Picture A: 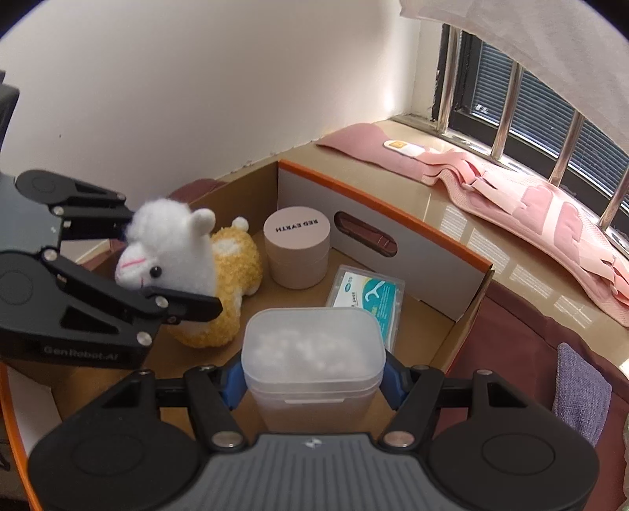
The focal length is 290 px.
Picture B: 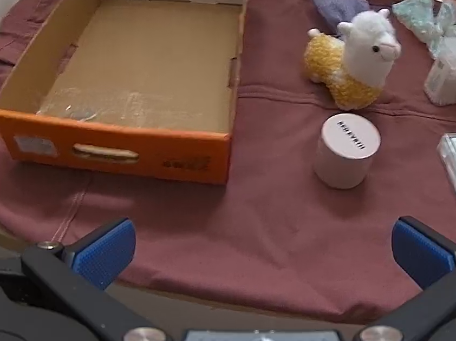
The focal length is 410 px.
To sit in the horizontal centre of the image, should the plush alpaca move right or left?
Left.
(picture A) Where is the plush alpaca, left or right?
Left.
